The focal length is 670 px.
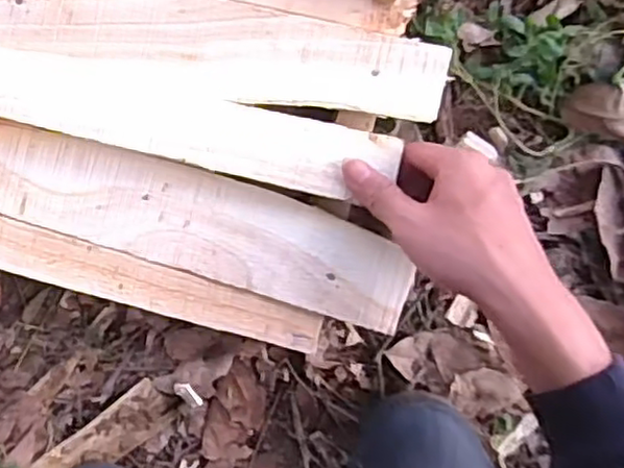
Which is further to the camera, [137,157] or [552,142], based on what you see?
[552,142]

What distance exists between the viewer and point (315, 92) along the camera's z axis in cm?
44.3

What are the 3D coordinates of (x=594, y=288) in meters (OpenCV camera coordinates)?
(0.188, 0.032, 0.536)

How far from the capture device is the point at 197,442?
50.2cm

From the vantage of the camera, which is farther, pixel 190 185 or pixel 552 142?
pixel 552 142

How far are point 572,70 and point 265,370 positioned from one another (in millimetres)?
296

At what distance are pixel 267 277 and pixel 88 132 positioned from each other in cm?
15.3

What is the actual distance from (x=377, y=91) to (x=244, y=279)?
152 millimetres

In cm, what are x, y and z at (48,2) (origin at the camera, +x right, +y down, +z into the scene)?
(-17.2, -15.1, 40.2)

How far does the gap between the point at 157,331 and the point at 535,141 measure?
11.68 inches

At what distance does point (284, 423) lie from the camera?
517 mm

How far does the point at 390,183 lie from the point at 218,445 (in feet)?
0.741

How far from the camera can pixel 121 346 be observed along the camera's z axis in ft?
1.567

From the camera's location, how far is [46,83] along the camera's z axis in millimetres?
404

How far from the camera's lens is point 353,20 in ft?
1.455

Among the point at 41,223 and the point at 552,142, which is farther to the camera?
the point at 552,142

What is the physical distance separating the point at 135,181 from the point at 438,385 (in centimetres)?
25.4

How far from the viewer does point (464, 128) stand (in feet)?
1.664

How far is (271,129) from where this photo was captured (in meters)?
0.441

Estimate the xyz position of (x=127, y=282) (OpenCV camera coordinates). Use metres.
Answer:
(-0.125, 0.033, 0.450)

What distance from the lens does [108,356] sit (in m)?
0.477
